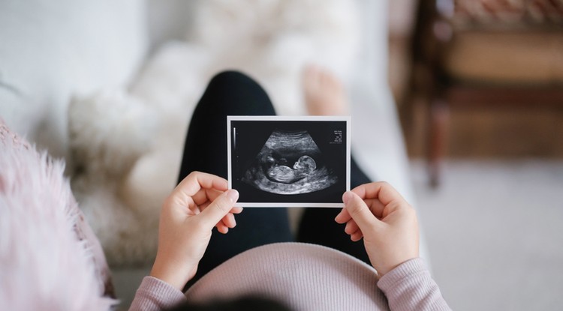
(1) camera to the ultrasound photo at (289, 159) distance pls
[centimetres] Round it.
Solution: About 91 centimetres from the camera.
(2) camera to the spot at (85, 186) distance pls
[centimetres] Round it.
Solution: About 118 centimetres from the camera.
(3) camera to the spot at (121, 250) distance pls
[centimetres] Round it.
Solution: About 112 centimetres from the camera.
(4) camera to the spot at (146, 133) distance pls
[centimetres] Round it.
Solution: About 122 centimetres from the camera.
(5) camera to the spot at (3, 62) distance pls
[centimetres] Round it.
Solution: About 108 centimetres from the camera.
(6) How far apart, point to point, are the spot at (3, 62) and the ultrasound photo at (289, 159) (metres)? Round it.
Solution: Straight line: 0.47 metres.
